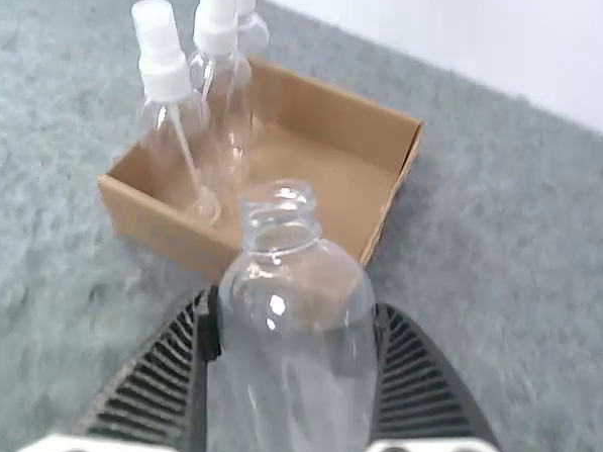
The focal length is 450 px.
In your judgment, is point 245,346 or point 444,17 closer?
point 245,346

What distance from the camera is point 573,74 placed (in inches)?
15.28

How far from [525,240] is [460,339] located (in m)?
0.10

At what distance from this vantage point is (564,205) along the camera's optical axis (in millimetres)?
353

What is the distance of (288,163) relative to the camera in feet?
1.16

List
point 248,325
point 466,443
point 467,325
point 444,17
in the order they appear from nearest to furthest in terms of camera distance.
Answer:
point 466,443 < point 248,325 < point 467,325 < point 444,17

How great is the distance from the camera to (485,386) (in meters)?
0.27

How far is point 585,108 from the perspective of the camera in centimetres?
40.3

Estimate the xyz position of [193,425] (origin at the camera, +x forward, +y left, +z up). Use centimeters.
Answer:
(8.7, 2.0, -3.7)

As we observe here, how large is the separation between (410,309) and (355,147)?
0.13m

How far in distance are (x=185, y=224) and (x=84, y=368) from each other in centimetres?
9.8

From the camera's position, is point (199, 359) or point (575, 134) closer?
point (199, 359)

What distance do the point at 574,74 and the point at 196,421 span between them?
42.6 centimetres

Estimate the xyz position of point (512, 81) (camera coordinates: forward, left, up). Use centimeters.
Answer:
(41.9, -19.5, 13.3)

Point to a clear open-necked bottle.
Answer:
(286, 345)

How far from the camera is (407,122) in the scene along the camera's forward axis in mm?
319

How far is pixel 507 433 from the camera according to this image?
254 millimetres

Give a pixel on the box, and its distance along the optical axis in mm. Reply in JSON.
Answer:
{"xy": [364, 131], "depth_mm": 341}

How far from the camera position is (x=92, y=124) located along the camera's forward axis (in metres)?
0.36
